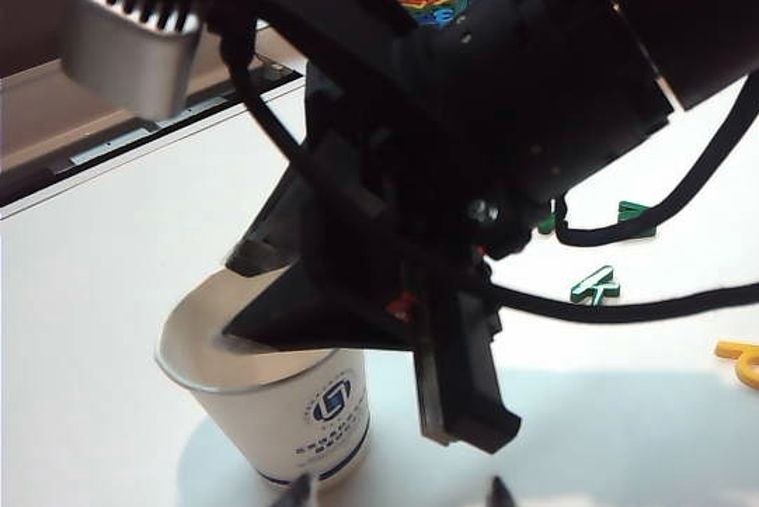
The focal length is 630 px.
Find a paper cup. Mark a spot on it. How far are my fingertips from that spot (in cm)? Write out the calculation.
Where the fingertips would meet: at (398, 501), depth ≈ 9.5 cm
Paper cup: at (291, 409), depth ≈ 22.5 cm
Forward = object depth - fingertip depth = 22.5 - 9.5 = 13.0 cm
Right of the fingertips ≈ -5.1 cm
Down from the fingertips ≈ 2.0 cm
Distance = √(forward² + right² + down²) = √(13.0² + (-5.1)² + 2.0²) = 14.1 cm
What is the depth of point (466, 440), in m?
0.14
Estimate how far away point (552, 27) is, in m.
0.15
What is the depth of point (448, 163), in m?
0.16
